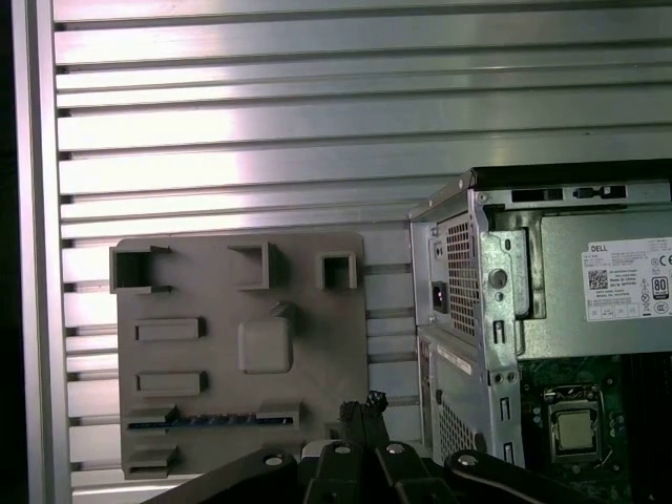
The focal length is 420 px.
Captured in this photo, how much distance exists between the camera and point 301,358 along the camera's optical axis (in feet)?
1.203

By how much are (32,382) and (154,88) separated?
287 mm

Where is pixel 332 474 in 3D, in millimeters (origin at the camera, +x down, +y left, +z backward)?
(50, 1, -95)

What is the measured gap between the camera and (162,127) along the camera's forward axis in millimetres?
377

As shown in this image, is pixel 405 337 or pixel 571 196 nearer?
pixel 571 196

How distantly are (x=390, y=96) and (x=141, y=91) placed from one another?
22.9 cm

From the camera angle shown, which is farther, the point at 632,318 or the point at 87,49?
the point at 87,49

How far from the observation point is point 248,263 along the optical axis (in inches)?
14.45

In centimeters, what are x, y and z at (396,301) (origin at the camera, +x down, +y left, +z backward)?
(4.1, -5.4, -37.6)

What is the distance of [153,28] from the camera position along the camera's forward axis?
38.0 centimetres

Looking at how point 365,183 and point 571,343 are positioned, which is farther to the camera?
point 365,183

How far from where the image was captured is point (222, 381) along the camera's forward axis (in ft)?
1.192

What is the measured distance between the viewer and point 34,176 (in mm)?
373

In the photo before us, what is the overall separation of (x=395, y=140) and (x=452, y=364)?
0.211 metres

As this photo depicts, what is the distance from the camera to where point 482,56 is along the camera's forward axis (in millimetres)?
386

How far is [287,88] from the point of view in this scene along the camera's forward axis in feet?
1.250

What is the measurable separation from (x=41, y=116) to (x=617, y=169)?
453mm

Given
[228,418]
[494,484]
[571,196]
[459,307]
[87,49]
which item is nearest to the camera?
[494,484]

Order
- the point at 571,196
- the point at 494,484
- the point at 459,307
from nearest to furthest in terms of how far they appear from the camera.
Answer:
1. the point at 494,484
2. the point at 571,196
3. the point at 459,307

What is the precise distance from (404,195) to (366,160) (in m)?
0.047

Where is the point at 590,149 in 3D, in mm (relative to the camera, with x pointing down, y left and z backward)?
(-100, -239, -386)

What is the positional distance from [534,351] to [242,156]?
286 millimetres

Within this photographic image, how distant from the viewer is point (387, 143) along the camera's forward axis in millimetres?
381
